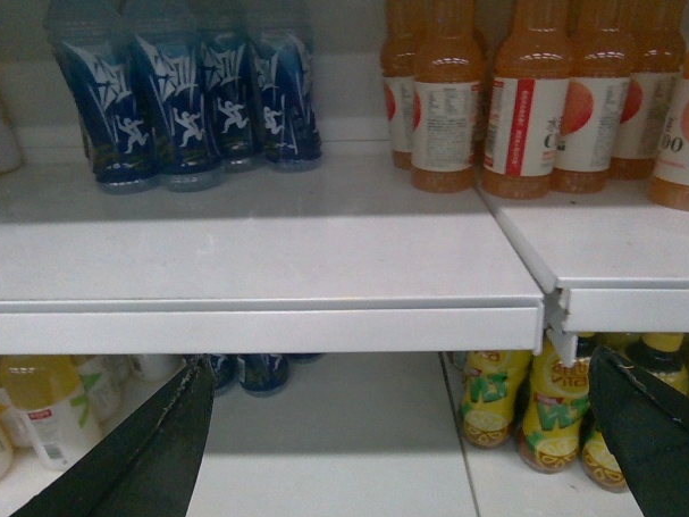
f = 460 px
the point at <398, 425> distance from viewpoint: 571mm
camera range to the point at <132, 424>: 77mm
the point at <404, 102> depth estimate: 485mm
